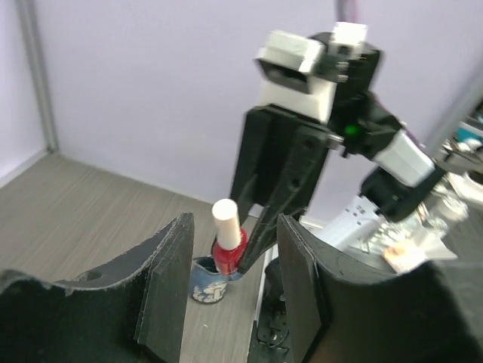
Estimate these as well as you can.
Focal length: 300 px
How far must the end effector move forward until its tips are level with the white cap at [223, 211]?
About 0.9 in

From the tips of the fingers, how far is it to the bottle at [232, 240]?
About 2.3 in

